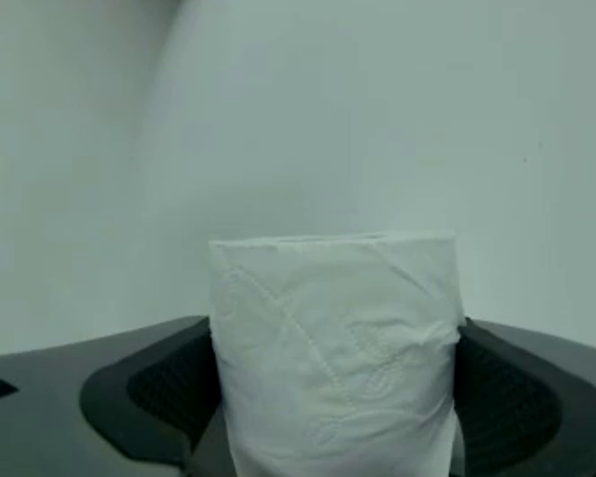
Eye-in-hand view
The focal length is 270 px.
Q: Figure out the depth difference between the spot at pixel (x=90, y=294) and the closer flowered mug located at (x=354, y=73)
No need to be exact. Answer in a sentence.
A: I can't find the flowered mug in this picture.
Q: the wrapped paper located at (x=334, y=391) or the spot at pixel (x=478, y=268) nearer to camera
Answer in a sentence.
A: The closer one is the wrapped paper located at (x=334, y=391).
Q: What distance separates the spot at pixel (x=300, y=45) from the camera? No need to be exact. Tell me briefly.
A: Somewhere near 8 inches.
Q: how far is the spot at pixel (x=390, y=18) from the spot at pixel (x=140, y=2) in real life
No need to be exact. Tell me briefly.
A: Best guess: 58 inches.
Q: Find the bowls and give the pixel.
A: I'd need a view that shows the bowls, and this one doesn't.
